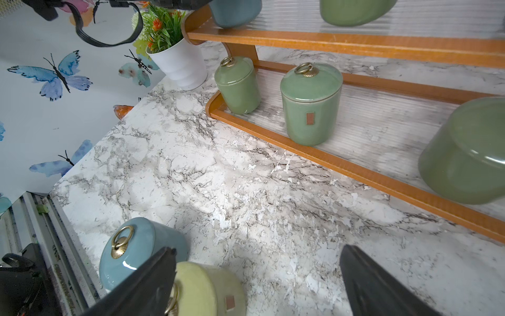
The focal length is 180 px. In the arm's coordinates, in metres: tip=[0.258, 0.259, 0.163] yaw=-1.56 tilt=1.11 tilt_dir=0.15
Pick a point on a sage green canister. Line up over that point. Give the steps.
Sage green canister: at (461, 159)
Where the gripper would land: (287, 278)
Offset right in the image ≈ 0.174 m
Offset up in the image ≈ 0.078 m
Image right, in the arm's axes = (cos(yaw), sin(yaw)) = (cos(-1.56), sin(-1.56)) = (0.011, -1.000)
Image up, in the arm's axes = (-sin(yaw), cos(yaw)) = (1.000, 0.011)
Move = offset right × image right + offset up × image up = 0.174 × (0.011, -1.000) + 0.078 × (1.000, 0.011) = (0.080, -0.173) m
Goal = tip + move = (0.258, 0.259) + (0.080, -0.173) = (0.338, 0.086) m
Distance to move = √(0.080² + (-0.173)²) = 0.191 m
Lined up before the move (within 0.02 m)? 0.191 ≥ 0.02, so no
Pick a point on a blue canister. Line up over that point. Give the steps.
Blue canister: at (141, 236)
Where the gripper would land: (287, 278)
Offset right in the image ≈ -0.161 m
Offset up in the image ≈ 0.035 m
Image right, in the arm's axes = (cos(yaw), sin(yaw)) = (cos(-1.56), sin(-1.56)) = (0.011, -1.000)
Image up, in the arm's axes = (-sin(yaw), cos(yaw)) = (1.000, 0.011)
Move = offset right × image right + offset up × image up = -0.161 × (0.011, -1.000) + 0.035 × (1.000, 0.011) = (0.033, 0.161) m
Goal = tip + move = (0.258, 0.259) + (0.033, 0.161) = (0.291, 0.420) m
Distance to move = √(0.033² + 0.161²) = 0.164 m
Lined up before the move (within 0.02 m)? 0.164 ≥ 0.02, so no
